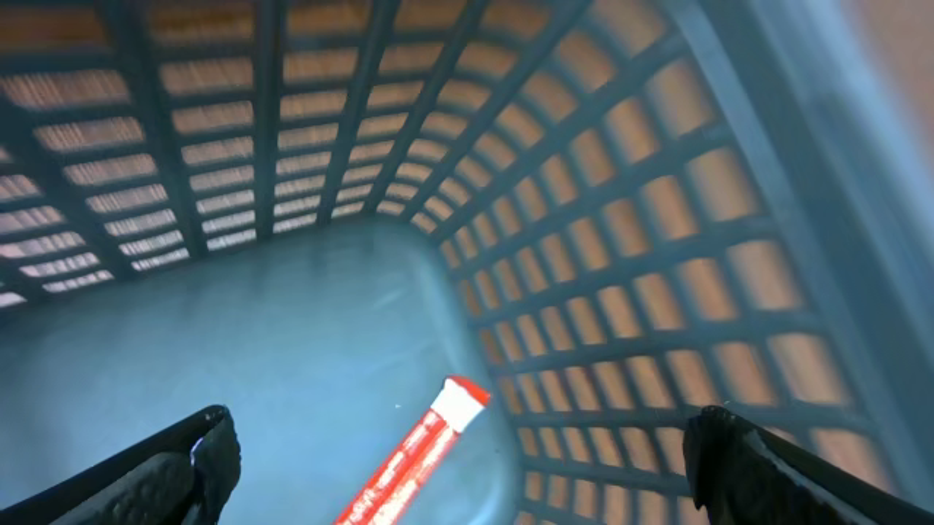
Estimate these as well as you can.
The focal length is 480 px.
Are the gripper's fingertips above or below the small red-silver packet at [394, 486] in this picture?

above

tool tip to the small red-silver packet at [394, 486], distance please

225 millimeters

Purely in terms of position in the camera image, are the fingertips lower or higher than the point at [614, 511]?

higher

